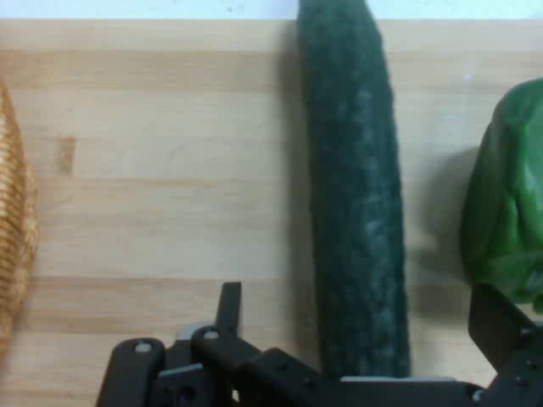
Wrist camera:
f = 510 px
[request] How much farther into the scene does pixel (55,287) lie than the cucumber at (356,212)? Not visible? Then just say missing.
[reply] By about 3.2 cm.
